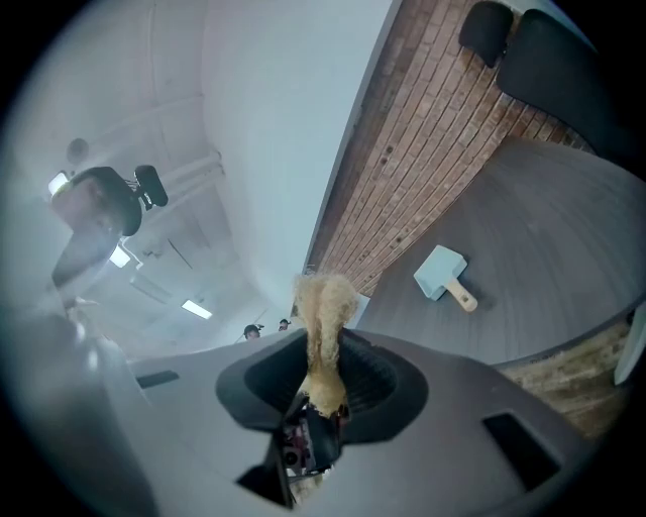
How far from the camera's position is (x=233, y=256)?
10.029 ft

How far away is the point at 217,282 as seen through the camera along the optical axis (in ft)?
10.03

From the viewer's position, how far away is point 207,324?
10.525ft

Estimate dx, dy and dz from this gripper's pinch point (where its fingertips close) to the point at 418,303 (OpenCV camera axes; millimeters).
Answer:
(353, 123, 371)

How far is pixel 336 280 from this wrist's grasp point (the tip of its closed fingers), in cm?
3.9

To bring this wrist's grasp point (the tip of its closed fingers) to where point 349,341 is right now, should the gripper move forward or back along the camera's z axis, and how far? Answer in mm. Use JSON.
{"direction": "back", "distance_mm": 21}

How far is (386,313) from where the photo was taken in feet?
2.17

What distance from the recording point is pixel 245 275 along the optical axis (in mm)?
3755

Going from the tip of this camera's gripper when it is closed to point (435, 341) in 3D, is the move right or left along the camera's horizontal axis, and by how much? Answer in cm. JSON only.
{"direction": "right", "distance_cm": 29.0}

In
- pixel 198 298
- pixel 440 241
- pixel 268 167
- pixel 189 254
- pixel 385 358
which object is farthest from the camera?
pixel 198 298

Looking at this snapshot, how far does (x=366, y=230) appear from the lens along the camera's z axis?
1.10 meters

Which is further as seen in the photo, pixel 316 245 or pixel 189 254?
pixel 189 254

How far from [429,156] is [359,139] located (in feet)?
1.26

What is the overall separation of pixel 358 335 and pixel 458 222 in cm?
70.8

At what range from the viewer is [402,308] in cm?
56.1

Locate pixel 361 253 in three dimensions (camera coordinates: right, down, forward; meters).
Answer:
(0.342, -0.003, 1.271)

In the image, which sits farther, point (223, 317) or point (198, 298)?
point (223, 317)

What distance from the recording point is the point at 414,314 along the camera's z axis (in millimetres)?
457

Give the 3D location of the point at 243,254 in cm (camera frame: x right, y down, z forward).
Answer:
(-155.3, 1.4, 284.7)

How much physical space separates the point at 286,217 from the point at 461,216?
4.107ft

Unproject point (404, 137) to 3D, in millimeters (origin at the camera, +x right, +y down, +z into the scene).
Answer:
(416, -587, 601)

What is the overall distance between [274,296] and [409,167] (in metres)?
3.53

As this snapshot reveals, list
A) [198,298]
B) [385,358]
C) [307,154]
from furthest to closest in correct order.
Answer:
[198,298] > [307,154] > [385,358]

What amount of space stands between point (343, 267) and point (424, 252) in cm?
90.2

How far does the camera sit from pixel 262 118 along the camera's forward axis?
79.5cm

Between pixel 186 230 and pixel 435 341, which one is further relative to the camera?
pixel 186 230

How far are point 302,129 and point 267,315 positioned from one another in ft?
12.96
